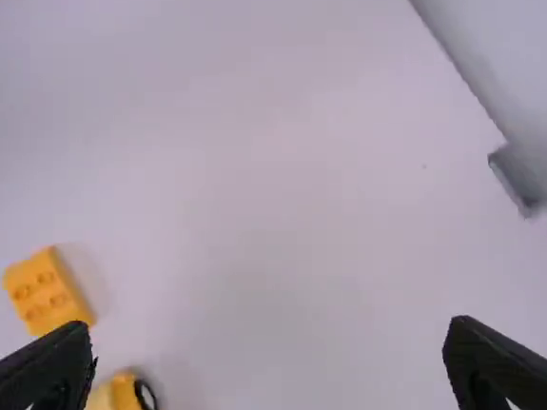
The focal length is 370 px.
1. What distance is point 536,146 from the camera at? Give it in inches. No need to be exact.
13 inches from the camera.
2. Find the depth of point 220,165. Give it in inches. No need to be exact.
Somewhere near 12 inches.
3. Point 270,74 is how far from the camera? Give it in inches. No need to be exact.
The depth is 12 inches.
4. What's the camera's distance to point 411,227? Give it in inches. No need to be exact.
That's 12 inches.
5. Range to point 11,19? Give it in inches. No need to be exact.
It's 11 inches away.
